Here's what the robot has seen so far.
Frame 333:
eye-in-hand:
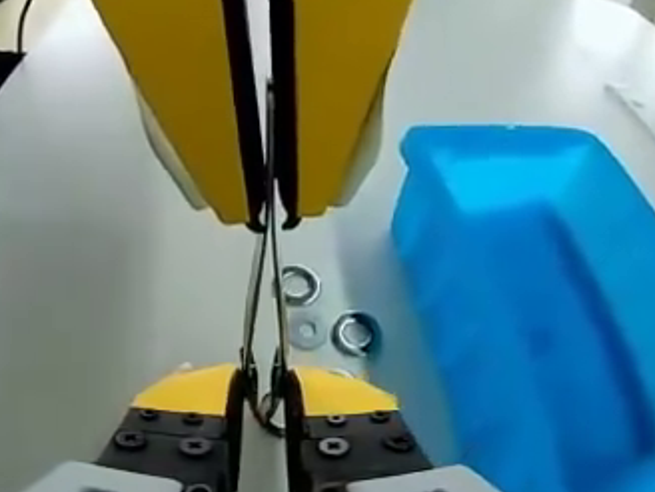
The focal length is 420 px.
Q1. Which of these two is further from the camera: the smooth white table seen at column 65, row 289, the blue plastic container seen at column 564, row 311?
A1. The blue plastic container.

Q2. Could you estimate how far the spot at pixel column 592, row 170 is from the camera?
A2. 0.191m.

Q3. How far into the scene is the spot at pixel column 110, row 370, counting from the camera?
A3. 0.138m.

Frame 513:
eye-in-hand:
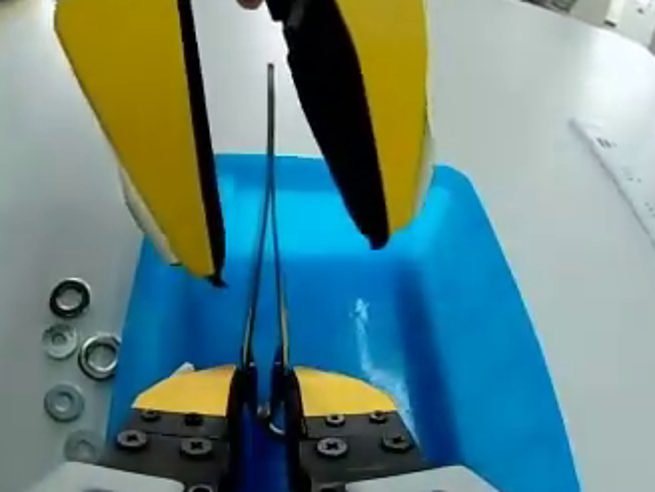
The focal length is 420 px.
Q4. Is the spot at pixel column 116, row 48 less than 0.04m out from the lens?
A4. No.

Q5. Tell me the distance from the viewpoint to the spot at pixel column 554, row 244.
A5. 0.228m.

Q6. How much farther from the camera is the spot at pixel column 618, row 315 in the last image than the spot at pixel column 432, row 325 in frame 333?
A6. 0.041m.

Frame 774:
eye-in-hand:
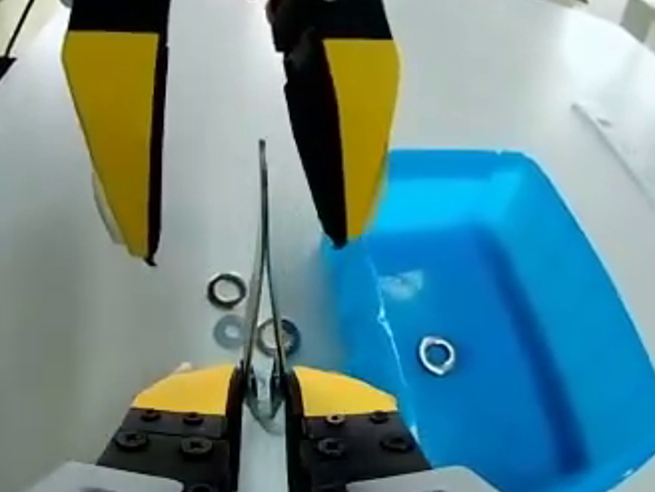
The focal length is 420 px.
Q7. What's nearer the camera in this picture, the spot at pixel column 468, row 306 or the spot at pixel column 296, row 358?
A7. The spot at pixel column 296, row 358.

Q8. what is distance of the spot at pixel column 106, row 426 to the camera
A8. 0.140m.

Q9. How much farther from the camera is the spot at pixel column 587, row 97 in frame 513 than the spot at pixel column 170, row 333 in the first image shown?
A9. 0.242m.

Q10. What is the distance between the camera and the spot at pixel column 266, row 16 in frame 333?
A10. 0.336m.

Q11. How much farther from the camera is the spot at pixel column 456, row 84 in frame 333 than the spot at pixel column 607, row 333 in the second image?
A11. 0.109m.

